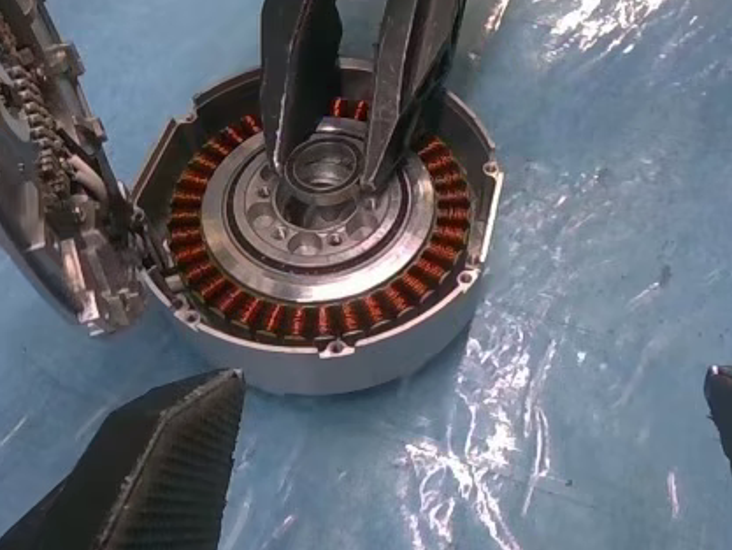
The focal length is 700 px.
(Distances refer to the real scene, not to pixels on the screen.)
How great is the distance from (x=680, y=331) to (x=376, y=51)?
10.9 centimetres

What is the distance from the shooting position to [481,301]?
19.1cm

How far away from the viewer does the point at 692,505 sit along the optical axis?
0.158m

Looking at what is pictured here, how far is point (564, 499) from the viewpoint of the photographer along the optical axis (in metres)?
0.160

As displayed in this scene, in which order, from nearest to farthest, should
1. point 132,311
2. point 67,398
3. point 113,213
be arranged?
point 132,311 → point 113,213 → point 67,398

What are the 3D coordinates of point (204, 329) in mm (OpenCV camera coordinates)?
(-35, 12, 153)

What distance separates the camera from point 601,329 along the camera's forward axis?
0.185m

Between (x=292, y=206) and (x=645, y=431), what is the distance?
0.107 meters

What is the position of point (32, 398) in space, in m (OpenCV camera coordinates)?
(-0.088, 0.033, 0.182)

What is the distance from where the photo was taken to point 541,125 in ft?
0.749

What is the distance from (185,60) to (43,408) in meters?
0.136

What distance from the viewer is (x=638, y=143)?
222 millimetres

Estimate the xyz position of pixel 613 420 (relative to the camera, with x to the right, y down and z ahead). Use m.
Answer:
(0.063, 0.037, 0.171)

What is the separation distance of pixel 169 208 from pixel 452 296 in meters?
0.080

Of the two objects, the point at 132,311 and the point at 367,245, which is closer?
the point at 132,311

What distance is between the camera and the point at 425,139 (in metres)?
0.187

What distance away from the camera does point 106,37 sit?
26.5 cm

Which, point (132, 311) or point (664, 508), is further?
point (664, 508)

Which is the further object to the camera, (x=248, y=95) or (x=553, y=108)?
(x=553, y=108)

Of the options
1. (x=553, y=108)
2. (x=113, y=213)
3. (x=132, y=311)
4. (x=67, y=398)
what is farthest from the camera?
(x=553, y=108)

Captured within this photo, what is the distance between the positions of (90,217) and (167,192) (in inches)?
1.71

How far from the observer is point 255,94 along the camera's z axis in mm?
198
